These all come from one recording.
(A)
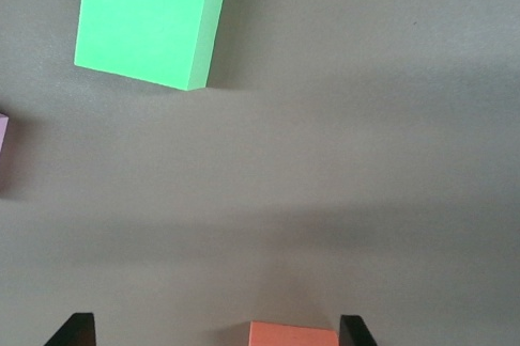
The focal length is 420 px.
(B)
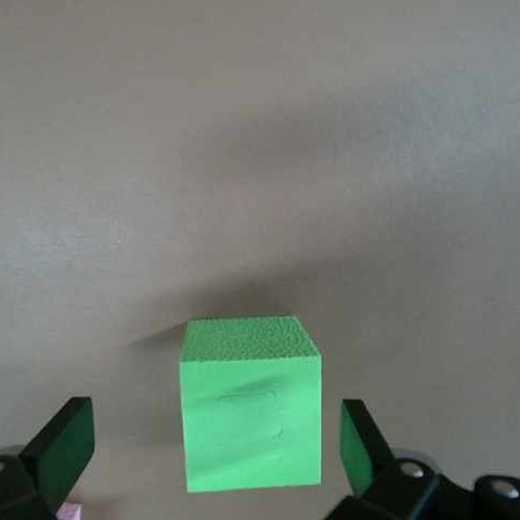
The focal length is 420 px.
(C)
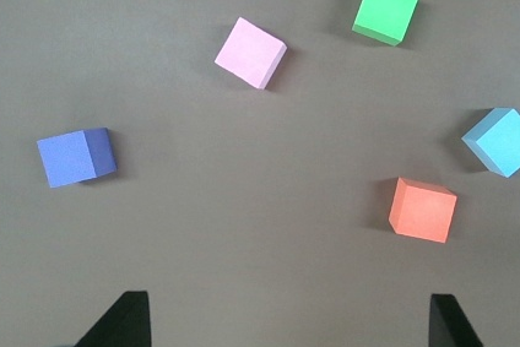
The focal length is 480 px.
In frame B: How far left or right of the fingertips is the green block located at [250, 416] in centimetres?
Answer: Right 1.4 cm
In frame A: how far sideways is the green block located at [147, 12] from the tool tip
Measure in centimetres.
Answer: Left 3.7 cm
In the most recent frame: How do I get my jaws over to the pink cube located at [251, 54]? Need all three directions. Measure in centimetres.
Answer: Left 7.1 cm; up 12.9 cm; forward 41.0 cm
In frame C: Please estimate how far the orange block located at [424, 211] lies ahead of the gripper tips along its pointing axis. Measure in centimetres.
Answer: 40.6 cm
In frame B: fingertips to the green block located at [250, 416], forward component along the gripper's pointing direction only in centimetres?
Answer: 1.6 cm
